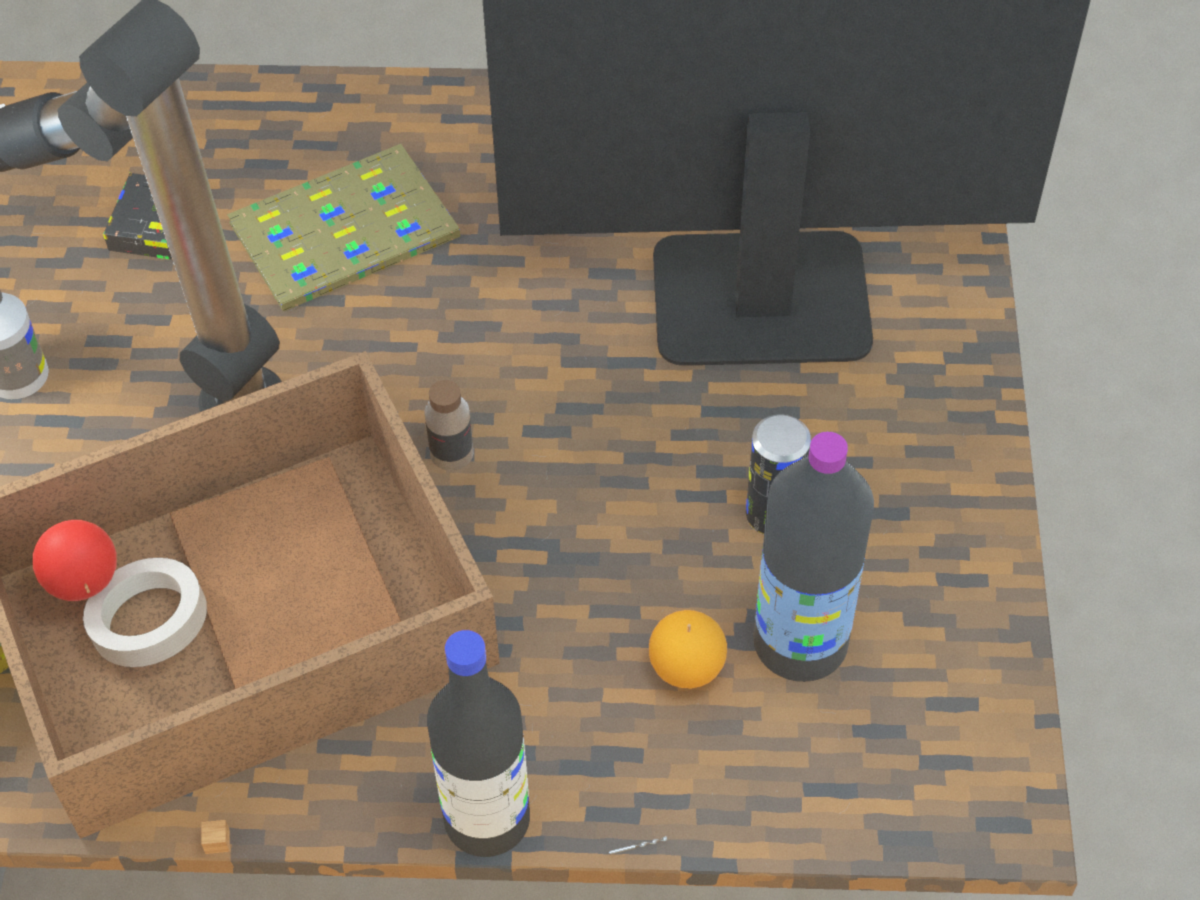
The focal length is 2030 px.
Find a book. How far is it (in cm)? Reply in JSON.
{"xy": [343, 226], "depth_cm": 215.5}
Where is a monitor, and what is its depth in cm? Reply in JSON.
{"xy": [772, 144], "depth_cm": 187.4}
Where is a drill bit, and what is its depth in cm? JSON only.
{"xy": [635, 846], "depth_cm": 175.8}
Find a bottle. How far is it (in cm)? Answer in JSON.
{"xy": [448, 426], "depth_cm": 193.1}
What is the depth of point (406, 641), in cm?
176.0
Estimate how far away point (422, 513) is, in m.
1.888
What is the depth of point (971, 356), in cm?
206.3
